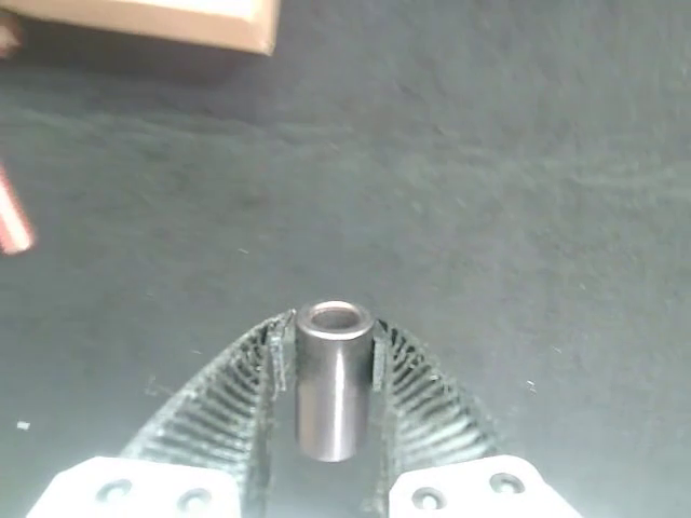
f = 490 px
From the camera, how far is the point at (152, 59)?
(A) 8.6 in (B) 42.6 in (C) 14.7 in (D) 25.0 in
(A) 8.6 in
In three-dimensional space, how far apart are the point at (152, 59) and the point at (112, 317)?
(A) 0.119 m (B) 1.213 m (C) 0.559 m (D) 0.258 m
(A) 0.119 m
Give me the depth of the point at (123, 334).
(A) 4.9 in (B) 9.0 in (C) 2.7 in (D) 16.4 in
(B) 9.0 in
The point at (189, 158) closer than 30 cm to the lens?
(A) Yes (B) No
(A) Yes
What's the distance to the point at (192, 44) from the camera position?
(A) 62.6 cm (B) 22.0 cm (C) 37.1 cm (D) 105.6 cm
(B) 22.0 cm
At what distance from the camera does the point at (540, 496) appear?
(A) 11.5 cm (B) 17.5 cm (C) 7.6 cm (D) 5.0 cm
(C) 7.6 cm
